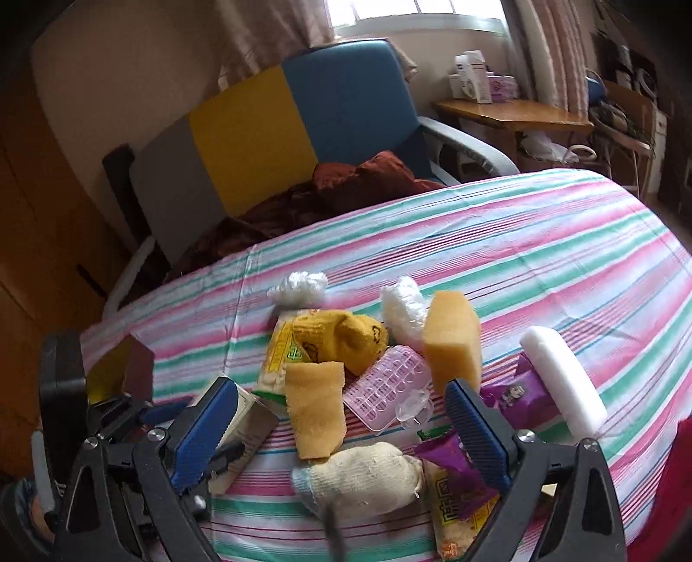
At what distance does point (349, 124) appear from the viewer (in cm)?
73.3

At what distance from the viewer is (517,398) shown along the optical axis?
0.477 ft

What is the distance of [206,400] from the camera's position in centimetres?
9.1

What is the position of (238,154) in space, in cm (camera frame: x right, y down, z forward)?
(-34.9, -50.8, 76.9)

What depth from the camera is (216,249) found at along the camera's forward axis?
0.64 meters

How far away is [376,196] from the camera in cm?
43.8

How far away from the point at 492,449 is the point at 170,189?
1144mm

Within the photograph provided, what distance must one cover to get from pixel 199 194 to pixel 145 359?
757mm

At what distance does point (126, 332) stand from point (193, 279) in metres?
0.21

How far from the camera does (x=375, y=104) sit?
0.70 m

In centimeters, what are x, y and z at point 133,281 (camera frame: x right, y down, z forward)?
(-76.7, -7.7, 77.2)

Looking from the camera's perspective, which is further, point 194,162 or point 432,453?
point 194,162

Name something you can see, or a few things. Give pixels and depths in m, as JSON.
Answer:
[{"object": "rolled white sock", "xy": [359, 480], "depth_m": 0.128}, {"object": "sponge", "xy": [316, 411], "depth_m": 0.161}, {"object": "pink plastic tray", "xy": [389, 389], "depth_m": 0.188}, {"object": "purple snack packet", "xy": [450, 471], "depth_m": 0.123}]

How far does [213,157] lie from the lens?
0.77 meters

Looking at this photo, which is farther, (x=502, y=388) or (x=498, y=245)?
(x=498, y=245)

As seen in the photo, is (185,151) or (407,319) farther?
(185,151)

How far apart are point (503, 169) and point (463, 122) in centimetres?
68.5

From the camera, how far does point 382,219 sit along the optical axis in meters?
0.38
